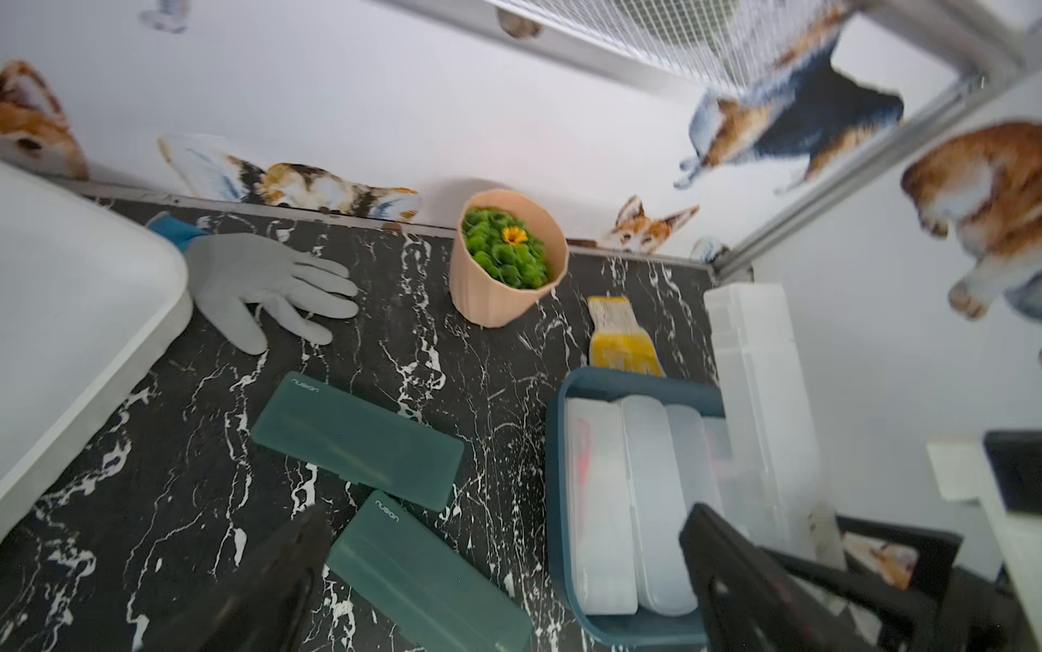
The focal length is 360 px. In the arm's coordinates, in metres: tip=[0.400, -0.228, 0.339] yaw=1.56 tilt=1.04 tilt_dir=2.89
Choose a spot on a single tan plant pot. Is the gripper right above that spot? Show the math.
Single tan plant pot: pixel (508, 259)
Where the gripper would land: (390, 539)
Gap right in the picture ≈ 0.076 m
Gap up in the picture ≈ 0.249 m
Picture right, in the arm's axes = (cos(yaw), sin(yaw)) = (cos(1.56), sin(1.56)) = (0.011, 1.000)
Picture up, in the arm's axes = (-sin(yaw), cos(yaw)) = (-1.000, 0.011)
Move = gap right × picture right + gap up × picture up = 0.076 × (0.011, 1.000) + 0.249 × (-1.000, 0.011) = (-0.248, 0.079) m
Goal = tip + move = (0.400, -0.228) + (-0.248, 0.079) = (0.152, -0.149) m
Distance to move = √((-0.248)² + 0.079²) = 0.260 m
Lined up (within 0.02 m)? 0.260 ≥ 0.02, so no
